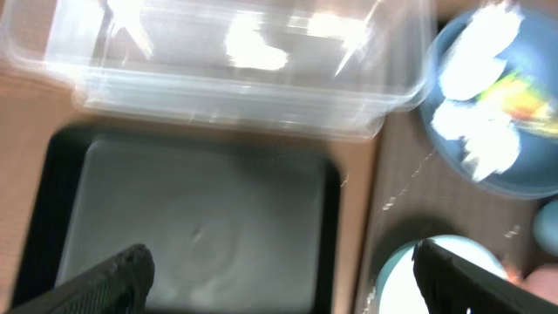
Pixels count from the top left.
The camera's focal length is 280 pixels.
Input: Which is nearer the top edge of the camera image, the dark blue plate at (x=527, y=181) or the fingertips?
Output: The dark blue plate at (x=527, y=181) is nearer the top of the camera image than the fingertips.
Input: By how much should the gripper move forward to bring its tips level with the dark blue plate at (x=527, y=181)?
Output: 0.182 metres more.
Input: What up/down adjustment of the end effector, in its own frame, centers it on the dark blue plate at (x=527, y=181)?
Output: It's 0.079 metres down.
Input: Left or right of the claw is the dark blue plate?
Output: I'm going with right.
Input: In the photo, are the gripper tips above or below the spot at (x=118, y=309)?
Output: In the photo, the gripper tips are above the spot at (x=118, y=309).
